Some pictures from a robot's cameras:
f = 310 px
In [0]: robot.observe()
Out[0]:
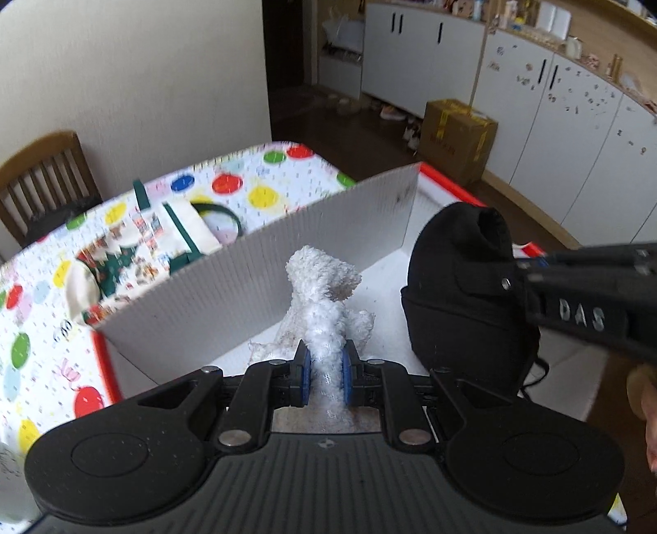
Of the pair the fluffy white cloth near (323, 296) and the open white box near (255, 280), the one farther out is the open white box.
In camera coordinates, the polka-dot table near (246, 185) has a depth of 39.6 centimetres.
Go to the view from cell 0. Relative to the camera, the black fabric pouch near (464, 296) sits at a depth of 16.7 centimetres.
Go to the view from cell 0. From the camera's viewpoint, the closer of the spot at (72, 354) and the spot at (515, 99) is the spot at (72, 354).
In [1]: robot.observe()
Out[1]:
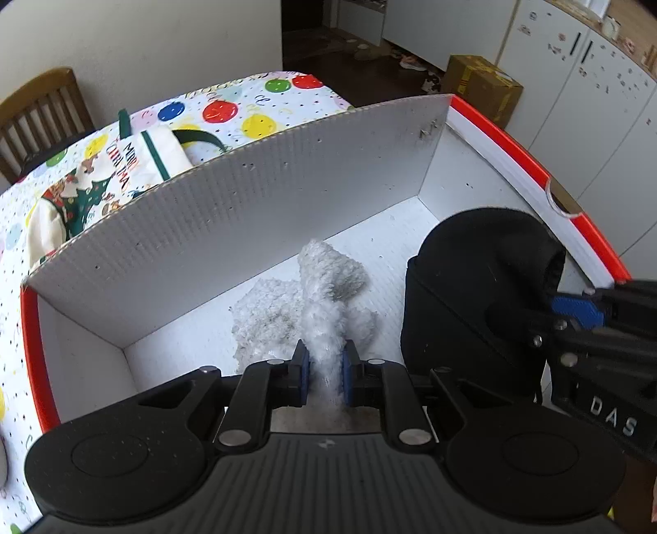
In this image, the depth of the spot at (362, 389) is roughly 9.8 centimetres.
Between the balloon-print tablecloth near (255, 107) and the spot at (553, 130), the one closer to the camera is the balloon-print tablecloth near (255, 107).
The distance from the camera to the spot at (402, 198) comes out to 25.1 centimetres.
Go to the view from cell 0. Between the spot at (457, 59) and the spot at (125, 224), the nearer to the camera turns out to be the spot at (125, 224).
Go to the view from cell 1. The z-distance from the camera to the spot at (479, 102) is 126.1 centimetres.
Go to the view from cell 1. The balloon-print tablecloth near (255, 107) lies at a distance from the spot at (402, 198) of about 21.2 centimetres.
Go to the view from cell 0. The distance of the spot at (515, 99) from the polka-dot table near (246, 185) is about 162.6 centimetres.
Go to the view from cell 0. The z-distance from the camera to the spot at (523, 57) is 104.3 centimetres.
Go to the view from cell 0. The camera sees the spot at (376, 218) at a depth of 26.1 centimetres.
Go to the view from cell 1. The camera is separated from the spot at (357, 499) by 4.2 centimetres.
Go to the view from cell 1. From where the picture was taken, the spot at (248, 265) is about 20.3 centimetres away.
